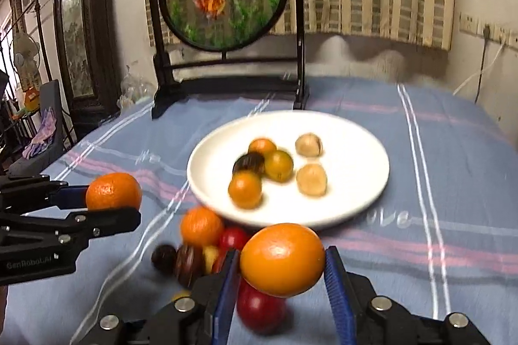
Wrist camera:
Looking at the plate near <355, 161> and the smooth orange fruit near <283, 258>, the one further back is the plate.
The estimated width of the smooth orange fruit near <283, 258> is 35mm.
The breadth of the tan round fruit near <312, 181> is about 35mm.
Between the tan round fruit near <312, 181> and the small orange near <200, 225>, the object deeper in the scene is the tan round fruit.
